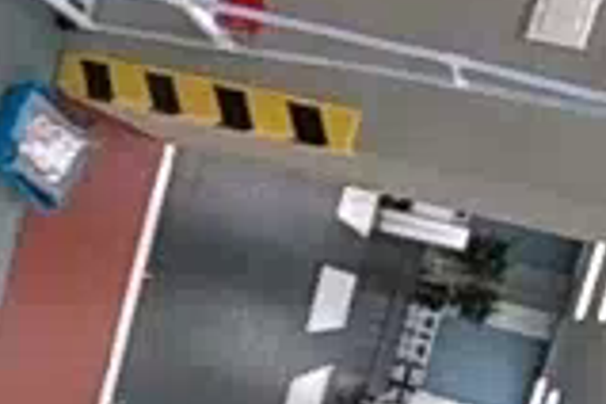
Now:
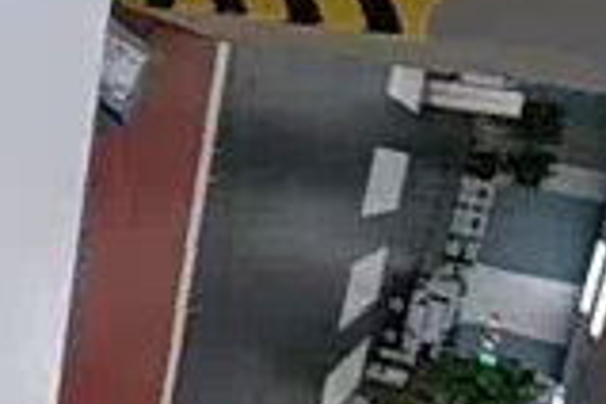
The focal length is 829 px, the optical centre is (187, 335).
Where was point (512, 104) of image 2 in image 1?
[459, 238]
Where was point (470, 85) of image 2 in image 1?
[420, 215]
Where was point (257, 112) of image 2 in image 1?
[201, 217]
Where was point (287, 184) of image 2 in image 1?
[228, 291]
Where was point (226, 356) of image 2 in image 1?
out of view
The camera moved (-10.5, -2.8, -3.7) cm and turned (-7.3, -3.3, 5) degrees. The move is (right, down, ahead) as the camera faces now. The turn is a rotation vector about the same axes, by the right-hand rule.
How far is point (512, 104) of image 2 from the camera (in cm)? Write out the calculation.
In image 1: (459, 238)
Lens distortion: small
Without the rotation = (459, 238) rotated by (7.3, 3.3, -5) degrees = (506, 99)
Parallax in x = 506 - 512 = -6 px, too small to triangulate
Depth ≈ 843.5 cm
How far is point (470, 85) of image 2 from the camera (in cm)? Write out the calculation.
In image 1: (420, 215)
Lens distortion: small
Without the rotation = (420, 215) rotated by (7.3, 3.3, -5) degrees = (463, 78)
Parallax in x = 463 - 470 = -7 px, too small to triangulate
Depth ≈ 850.8 cm
